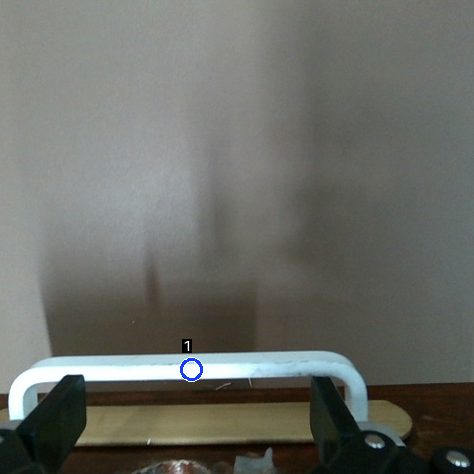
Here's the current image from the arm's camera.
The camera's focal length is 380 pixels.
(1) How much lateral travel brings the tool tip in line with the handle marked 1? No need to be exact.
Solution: Maybe 4 mm left.
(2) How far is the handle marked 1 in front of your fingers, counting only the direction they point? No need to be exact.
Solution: Close to 12 mm.
